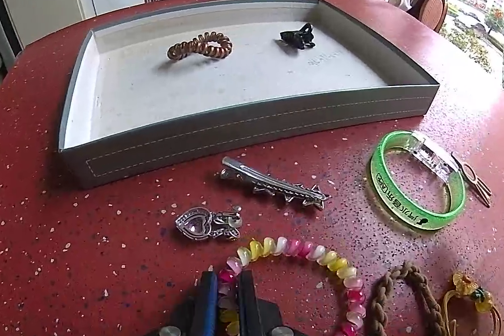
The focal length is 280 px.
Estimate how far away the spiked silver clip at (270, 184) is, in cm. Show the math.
Real size ≈ 6.0 cm
Edge pixels: (223, 168), (324, 203)
Size in the image = √((324 − 223)² + (203 − 168)²) = 107 px
Distance = focal length × real size ÷ size in the image = 280 × 6.0 ÷ 107 = 15.7 cm
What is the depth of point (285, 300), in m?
0.125
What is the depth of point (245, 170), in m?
0.153
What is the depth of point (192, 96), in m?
0.201
